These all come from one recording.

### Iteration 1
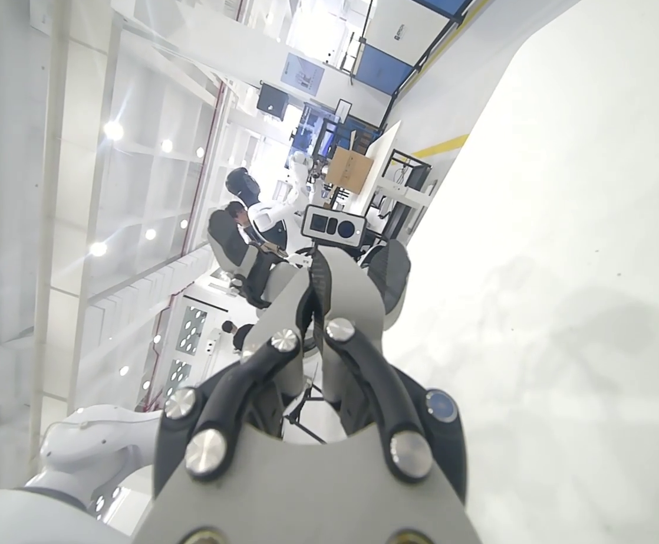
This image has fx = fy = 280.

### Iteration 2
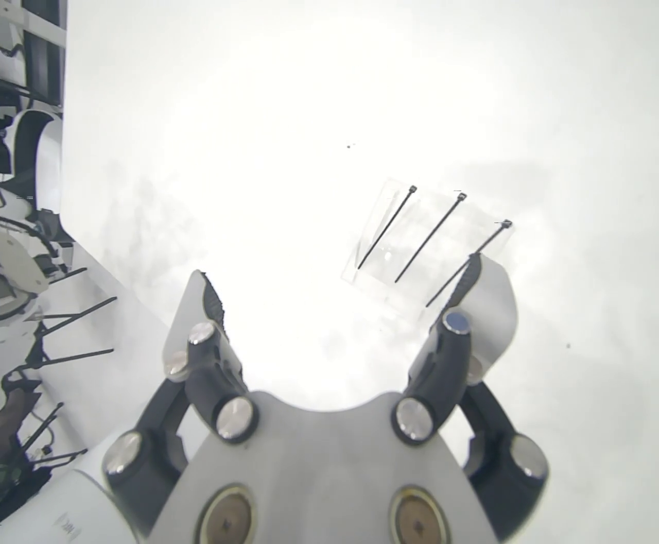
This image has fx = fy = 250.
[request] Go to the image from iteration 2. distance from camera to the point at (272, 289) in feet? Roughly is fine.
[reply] 1 foot or so.
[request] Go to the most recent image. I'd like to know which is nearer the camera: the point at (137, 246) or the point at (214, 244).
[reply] The point at (214, 244) is in front.
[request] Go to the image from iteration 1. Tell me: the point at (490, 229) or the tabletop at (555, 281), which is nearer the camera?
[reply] The tabletop at (555, 281) is in front.
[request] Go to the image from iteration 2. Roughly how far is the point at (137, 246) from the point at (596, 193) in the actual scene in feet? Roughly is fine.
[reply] 2 feet
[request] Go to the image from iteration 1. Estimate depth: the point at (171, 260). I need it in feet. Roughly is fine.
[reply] The point at (171, 260) sits about 18 feet away.
